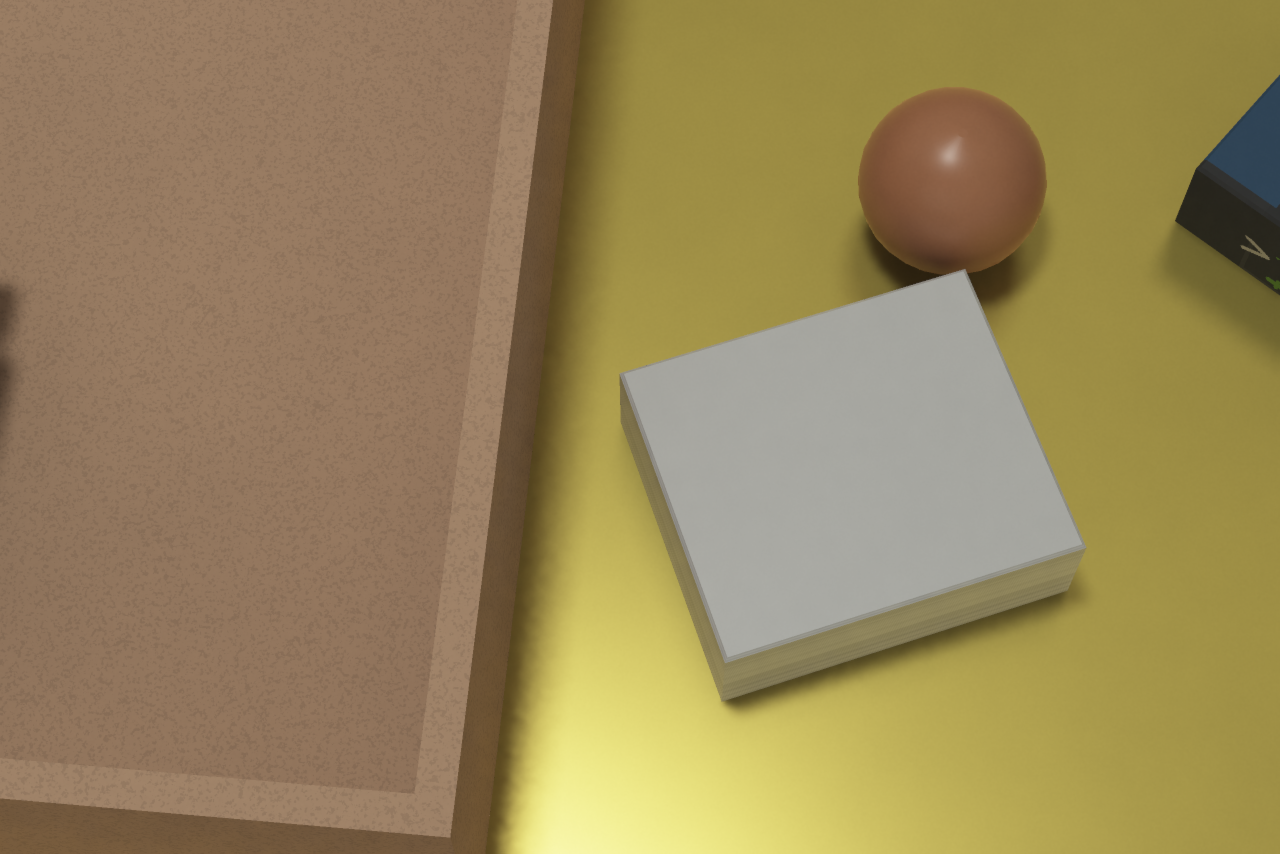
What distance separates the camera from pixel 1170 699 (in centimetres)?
53.9

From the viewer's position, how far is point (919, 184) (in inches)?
21.57

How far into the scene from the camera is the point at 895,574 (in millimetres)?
521

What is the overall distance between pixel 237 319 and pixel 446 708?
149 millimetres

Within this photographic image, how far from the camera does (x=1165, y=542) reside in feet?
1.82

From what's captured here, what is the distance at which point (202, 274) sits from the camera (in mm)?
579

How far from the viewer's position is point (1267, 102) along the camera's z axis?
57.0 cm

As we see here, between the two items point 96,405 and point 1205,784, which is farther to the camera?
point 96,405

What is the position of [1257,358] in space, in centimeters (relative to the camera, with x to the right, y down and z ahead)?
(14.2, -1.6, 57.2)

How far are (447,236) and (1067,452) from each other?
152mm

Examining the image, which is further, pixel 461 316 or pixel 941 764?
pixel 461 316

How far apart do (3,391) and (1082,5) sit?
27.6 cm

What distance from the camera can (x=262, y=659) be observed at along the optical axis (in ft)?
1.77

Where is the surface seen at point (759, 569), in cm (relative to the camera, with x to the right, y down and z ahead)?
(2.5, 3.0, 52.2)

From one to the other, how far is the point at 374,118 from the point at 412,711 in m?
0.15

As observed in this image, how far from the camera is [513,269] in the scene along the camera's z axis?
1.633ft
